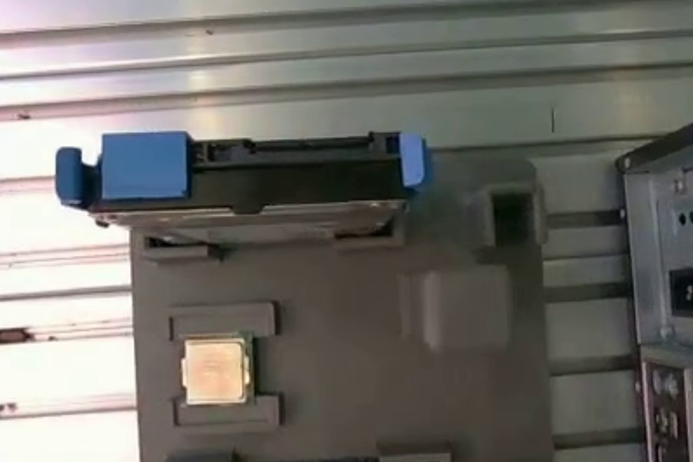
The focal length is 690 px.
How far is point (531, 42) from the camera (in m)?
0.380
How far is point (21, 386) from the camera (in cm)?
36.7
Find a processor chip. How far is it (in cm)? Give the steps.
Pixel: (215, 361)
Endpoints: (181, 370), (249, 370)
Size in the image = 249 − 181 = 68 px
Real size ≈ 3.4 cm
Depth = focal length × real size / size in the image = 690 × 3.4 / 68 = 34.5 cm
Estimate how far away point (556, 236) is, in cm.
37.6
